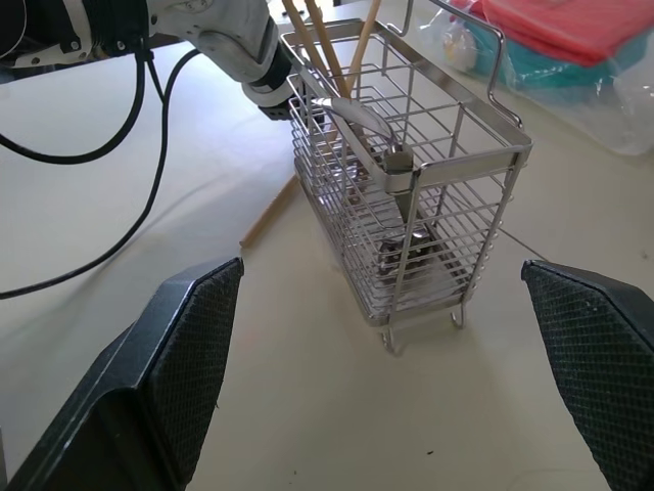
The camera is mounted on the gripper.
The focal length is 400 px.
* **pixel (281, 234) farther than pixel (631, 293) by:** 11.6 inches
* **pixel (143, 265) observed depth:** 13.5 inches
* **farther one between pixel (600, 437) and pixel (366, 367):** pixel (366, 367)
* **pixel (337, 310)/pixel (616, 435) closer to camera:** pixel (616, 435)
